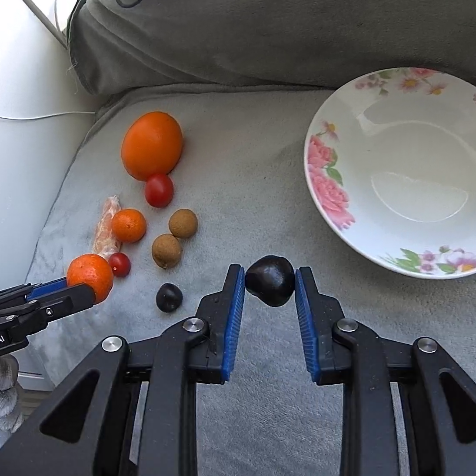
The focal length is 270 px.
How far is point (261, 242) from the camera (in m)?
0.202
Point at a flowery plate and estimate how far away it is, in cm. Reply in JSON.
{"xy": [420, 170], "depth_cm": 18.0}
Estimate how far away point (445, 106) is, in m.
0.178
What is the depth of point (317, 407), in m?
0.134
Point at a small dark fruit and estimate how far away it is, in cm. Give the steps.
Pixel: (270, 276)
Opposite edges: (258, 298), (286, 259)
Size in pixels = √((286 - 258)² + (298 - 259)²) = 48 px
Real size ≈ 2.2 cm
Distance from the camera = focal length · real size / size in pixels = 270 · 2.2 / 48 = 12.4 cm
